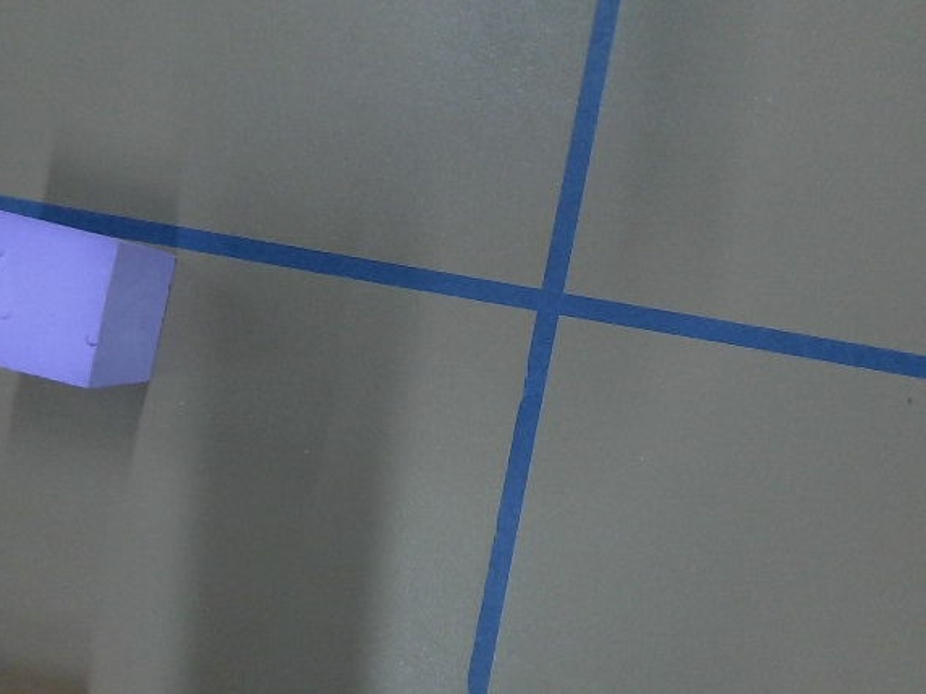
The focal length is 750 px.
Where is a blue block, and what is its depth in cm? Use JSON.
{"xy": [60, 303], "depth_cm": 29.3}
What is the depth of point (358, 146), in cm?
34.3
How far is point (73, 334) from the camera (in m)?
0.29
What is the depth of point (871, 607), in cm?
33.6
